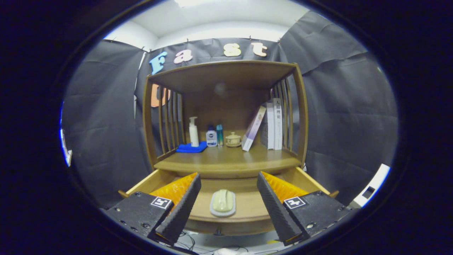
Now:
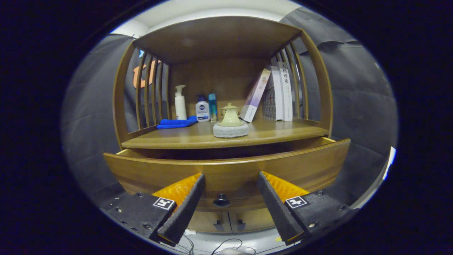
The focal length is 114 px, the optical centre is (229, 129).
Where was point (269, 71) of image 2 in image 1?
[265, 109]
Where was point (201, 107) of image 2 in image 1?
[211, 135]
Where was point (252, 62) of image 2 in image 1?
[253, 93]
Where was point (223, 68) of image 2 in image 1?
[228, 100]
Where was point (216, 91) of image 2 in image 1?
[222, 121]
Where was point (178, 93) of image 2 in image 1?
[192, 124]
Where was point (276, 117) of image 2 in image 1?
[268, 147]
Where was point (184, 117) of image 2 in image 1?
[196, 144]
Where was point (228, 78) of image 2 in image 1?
[232, 109]
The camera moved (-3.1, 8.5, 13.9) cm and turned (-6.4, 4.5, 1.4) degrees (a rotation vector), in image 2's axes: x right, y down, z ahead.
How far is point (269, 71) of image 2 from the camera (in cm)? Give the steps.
Same point in image 1: (265, 109)
Lens distortion: too large to triangulate
Depth by eye ≈ 36.6 cm
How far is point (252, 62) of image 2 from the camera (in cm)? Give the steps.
Same point in image 1: (253, 93)
Lens distortion: too large to triangulate
Depth by eye ≈ 50.1 cm
